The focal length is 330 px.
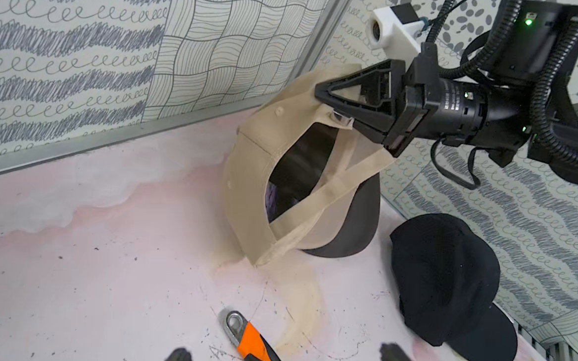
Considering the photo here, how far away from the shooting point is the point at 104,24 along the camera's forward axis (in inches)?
14.00

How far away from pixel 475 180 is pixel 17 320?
0.646m

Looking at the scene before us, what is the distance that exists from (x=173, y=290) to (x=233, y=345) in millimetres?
82

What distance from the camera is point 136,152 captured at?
1.453ft

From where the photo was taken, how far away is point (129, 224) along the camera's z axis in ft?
1.228

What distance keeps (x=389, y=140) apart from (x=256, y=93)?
447 mm

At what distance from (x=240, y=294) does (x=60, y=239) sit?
0.627ft

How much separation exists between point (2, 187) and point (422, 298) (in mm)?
516

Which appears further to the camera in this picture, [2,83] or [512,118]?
[2,83]

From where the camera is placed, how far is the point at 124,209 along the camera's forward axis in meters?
0.382

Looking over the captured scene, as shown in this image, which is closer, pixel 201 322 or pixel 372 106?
pixel 372 106

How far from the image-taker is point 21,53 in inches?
12.36

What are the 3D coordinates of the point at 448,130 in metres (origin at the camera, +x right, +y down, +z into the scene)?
(0.144, -0.043, 0.303)

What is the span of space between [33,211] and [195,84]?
289 mm

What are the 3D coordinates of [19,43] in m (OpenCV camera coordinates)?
(-0.251, -0.119, 0.308)

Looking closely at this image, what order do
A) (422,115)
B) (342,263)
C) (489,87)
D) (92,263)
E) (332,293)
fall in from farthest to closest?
(342,263) > (332,293) > (92,263) > (489,87) > (422,115)

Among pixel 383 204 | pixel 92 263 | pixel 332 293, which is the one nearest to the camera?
pixel 92 263

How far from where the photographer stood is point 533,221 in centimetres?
61.6

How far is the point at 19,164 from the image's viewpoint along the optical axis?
14.51 inches

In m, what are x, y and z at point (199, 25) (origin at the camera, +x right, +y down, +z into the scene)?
(-0.124, -0.200, 0.458)

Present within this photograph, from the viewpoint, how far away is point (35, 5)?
0.968ft

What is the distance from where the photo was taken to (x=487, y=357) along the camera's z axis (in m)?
0.504
